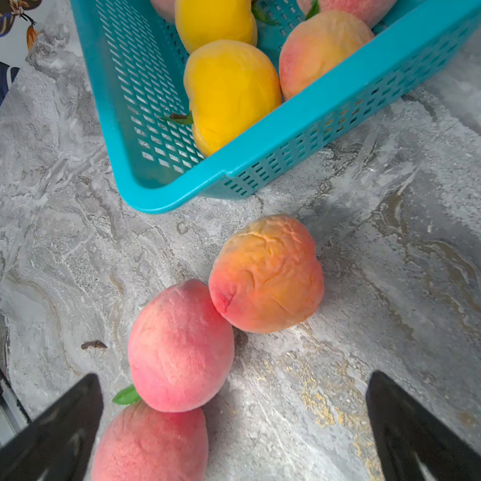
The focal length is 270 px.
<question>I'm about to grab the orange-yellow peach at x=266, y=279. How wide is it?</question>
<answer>67 mm</answer>
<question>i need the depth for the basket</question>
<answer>248 mm</answer>
